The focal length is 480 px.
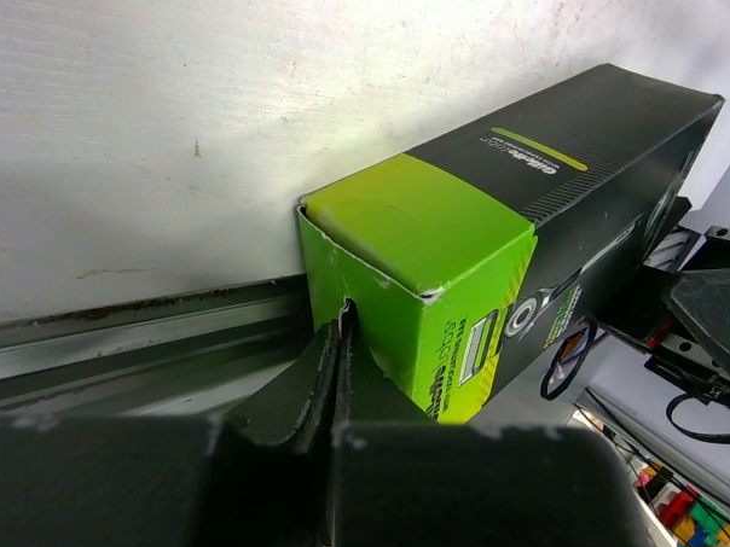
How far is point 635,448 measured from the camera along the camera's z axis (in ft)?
2.477

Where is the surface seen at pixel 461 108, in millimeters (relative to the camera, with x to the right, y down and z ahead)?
(34, -59, 170)

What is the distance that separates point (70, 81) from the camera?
0.088 metres

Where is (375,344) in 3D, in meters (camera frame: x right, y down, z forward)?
(0.003, 0.021, 0.140)

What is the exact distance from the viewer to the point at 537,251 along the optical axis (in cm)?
14.3

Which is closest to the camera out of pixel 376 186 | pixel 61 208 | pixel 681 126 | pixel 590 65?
pixel 61 208

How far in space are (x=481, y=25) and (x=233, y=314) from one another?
0.413ft

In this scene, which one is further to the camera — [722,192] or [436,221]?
[722,192]

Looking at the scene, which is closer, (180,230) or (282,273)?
(180,230)

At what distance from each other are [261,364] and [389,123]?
3.81 inches

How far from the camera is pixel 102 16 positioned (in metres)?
0.086

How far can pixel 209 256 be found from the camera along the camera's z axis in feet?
0.431

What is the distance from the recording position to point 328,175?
0.475 ft

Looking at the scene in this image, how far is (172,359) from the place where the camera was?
0.155 meters

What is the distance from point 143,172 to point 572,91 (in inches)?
6.76

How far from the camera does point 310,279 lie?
156 millimetres

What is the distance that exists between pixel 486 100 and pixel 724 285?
0.134 meters

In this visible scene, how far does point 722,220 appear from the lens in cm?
66.8

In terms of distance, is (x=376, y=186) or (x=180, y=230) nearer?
(x=180, y=230)

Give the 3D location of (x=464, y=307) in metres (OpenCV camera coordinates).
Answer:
(0.027, 0.009, 0.129)

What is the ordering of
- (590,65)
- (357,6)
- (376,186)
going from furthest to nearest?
(590,65), (376,186), (357,6)

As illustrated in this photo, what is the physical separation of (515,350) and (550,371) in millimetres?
345
